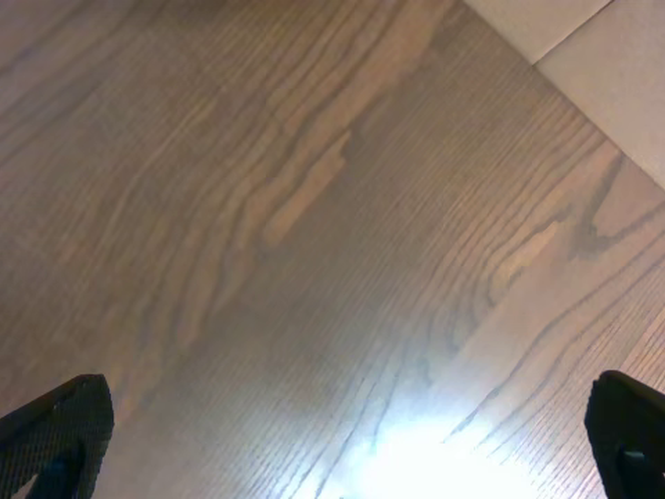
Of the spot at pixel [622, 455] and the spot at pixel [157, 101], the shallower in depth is the spot at pixel [622, 455].
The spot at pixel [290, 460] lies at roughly 0.380 m from the camera.
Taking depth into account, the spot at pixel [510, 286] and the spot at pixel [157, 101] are 0.339 m apart.
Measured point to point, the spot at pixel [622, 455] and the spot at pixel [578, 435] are 0.381 m apart.
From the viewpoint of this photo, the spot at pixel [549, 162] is 0.394 m away.
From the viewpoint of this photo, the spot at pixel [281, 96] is 0.380 m away.
